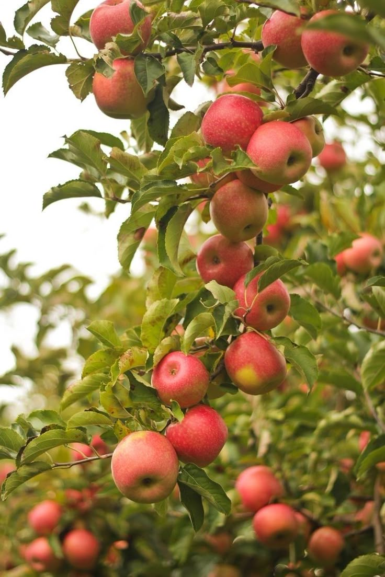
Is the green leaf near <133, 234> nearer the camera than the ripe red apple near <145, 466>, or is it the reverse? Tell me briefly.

The ripe red apple, it seems.

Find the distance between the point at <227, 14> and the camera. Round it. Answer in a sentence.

I'd say 105cm.

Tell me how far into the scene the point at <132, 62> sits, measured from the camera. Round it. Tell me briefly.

About 108cm.

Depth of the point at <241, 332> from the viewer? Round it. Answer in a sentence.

I'd say 105cm.

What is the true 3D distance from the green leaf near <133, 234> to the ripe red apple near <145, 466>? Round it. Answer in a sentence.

The distance is about 29cm.

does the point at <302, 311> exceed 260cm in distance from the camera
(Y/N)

N

